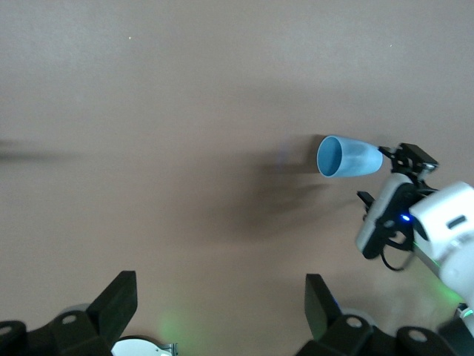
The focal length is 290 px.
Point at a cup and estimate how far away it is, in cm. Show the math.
Location: (343, 156)
Opposite edges: (349, 138), (349, 176)
Apparent size = 176 - 138 = 38 px
True size ~ 6.9 cm
Distance from the camera = focal length * true size / apparent size = 290 * 6.9 / 38 = 52.7 cm
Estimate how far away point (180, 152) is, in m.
0.513
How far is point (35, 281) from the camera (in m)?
0.547
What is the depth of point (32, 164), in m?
0.470
